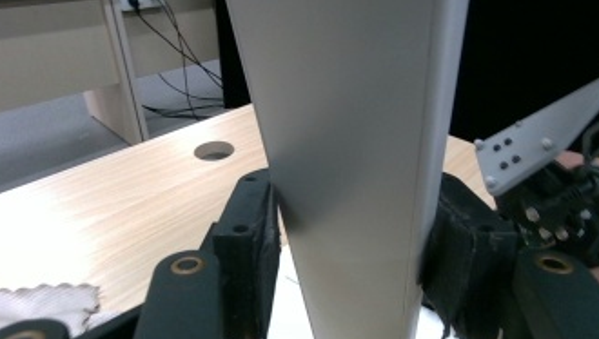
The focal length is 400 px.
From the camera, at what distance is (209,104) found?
213.3 cm

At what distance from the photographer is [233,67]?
1.642 m

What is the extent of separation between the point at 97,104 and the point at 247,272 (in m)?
2.177

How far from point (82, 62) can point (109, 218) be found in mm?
1347

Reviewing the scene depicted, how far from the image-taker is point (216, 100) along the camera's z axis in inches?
84.75

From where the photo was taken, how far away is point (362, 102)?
67mm

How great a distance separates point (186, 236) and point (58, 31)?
137.6cm

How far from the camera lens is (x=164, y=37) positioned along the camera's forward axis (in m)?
1.628

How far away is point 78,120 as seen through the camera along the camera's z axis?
82.64 inches

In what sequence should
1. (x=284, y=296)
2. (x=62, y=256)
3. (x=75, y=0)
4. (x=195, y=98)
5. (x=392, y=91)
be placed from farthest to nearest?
1. (x=195, y=98)
2. (x=75, y=0)
3. (x=62, y=256)
4. (x=284, y=296)
5. (x=392, y=91)

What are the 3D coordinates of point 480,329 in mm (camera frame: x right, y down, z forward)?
(35, 31, 75)

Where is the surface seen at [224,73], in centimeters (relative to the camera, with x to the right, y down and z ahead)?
(-31.2, -40.0, 165.4)

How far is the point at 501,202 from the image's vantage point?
217 millimetres

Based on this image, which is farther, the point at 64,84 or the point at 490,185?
the point at 64,84

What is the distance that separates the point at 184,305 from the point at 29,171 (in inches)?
77.68

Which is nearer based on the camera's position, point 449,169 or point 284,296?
point 284,296

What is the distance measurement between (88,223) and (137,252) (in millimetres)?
72

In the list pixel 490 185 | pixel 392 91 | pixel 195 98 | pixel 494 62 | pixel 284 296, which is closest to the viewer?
pixel 392 91

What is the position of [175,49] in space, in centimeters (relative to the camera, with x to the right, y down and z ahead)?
(-53.0, -51.2, 170.4)

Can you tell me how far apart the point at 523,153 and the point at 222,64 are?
1545 millimetres

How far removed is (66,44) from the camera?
1430 mm

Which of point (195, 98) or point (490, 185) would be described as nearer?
point (490, 185)

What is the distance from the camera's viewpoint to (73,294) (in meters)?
0.310
